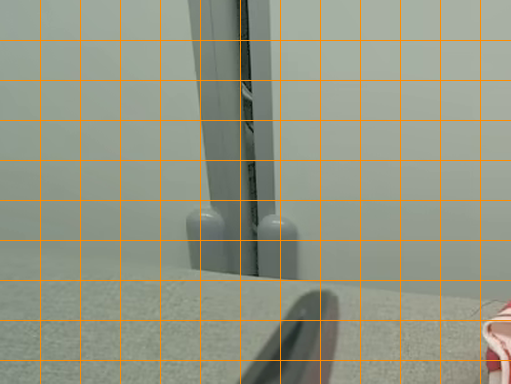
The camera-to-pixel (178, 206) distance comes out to 67.5 centimeters.
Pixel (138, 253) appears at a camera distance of 71.4 centimeters.
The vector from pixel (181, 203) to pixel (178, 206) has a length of 0.5 centimeters.
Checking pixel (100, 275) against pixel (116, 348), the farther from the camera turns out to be pixel (100, 275).
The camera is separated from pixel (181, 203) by 67.2 centimeters.
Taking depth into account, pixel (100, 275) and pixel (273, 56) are 27.5 centimeters apart.
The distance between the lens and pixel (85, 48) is 62.5 centimeters.
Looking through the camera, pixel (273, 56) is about 57.9 centimeters away.
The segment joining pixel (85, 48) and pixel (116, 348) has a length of 37.3 centimeters.
